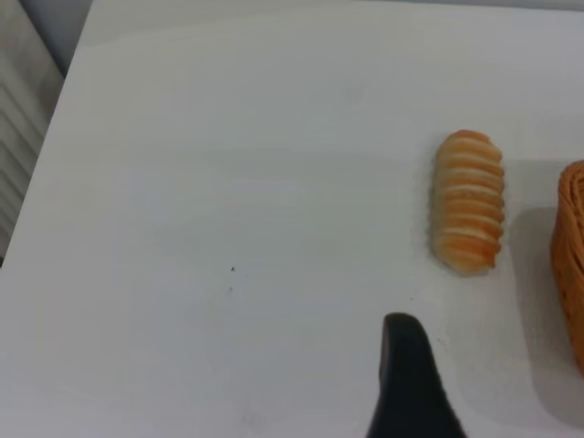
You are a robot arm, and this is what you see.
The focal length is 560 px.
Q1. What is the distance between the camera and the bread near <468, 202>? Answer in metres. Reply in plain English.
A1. The z-distance from the camera to the bread near <468, 202> is 0.506 metres.

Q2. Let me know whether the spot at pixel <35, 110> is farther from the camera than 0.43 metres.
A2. yes

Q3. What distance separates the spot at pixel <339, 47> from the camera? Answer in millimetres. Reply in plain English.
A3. The camera sees the spot at pixel <339, 47> at a depth of 639 millimetres.

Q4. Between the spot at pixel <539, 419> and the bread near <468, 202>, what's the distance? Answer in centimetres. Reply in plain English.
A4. Between the spot at pixel <539, 419> and the bread near <468, 202>, the distance is 18.9 centimetres.

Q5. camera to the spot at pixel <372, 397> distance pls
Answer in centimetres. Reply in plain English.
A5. In this image, the depth of the spot at pixel <372, 397> is roughly 46.2 centimetres.

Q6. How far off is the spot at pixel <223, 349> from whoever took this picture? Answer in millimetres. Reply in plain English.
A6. In this image, the depth of the spot at pixel <223, 349> is roughly 479 millimetres.

